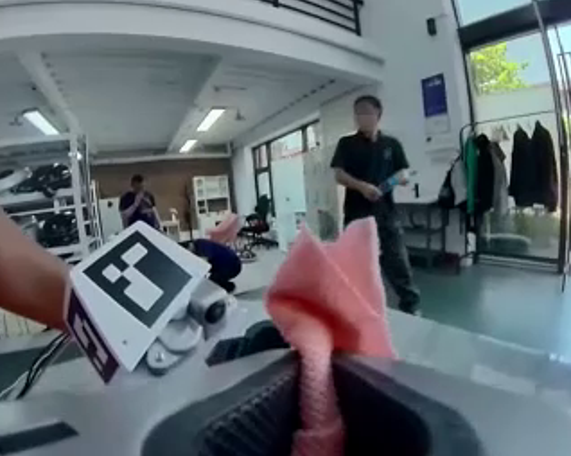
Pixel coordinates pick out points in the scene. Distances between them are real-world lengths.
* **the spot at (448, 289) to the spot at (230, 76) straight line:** 365 centimeters
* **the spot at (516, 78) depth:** 196 centimeters
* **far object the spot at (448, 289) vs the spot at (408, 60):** the spot at (408, 60)
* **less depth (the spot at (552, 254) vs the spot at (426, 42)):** the spot at (552, 254)
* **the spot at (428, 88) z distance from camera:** 263 centimeters
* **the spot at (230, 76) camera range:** 336 centimeters
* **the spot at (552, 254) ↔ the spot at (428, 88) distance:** 230 centimeters
